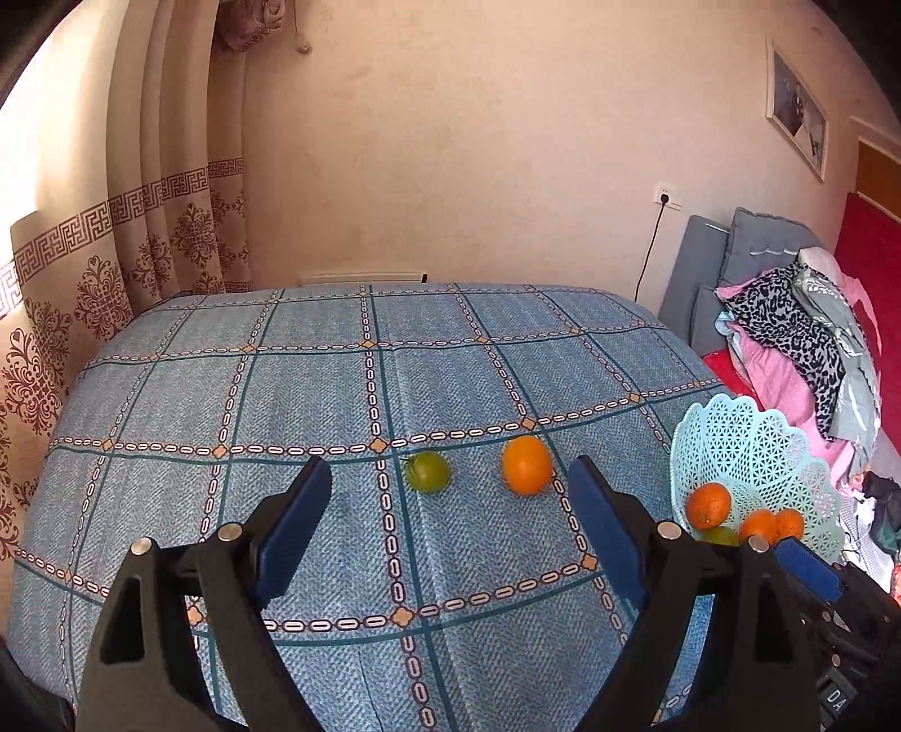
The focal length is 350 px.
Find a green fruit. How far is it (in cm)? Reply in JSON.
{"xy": [427, 471], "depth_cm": 21.9}
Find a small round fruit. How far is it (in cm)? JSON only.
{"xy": [527, 466], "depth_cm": 22.3}
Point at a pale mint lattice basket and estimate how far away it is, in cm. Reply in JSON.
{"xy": [730, 443], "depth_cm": 24.4}
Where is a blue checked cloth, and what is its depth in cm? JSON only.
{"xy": [467, 606], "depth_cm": 16.8}
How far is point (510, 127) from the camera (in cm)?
87.6
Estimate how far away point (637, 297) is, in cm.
135.9
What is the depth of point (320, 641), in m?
0.138
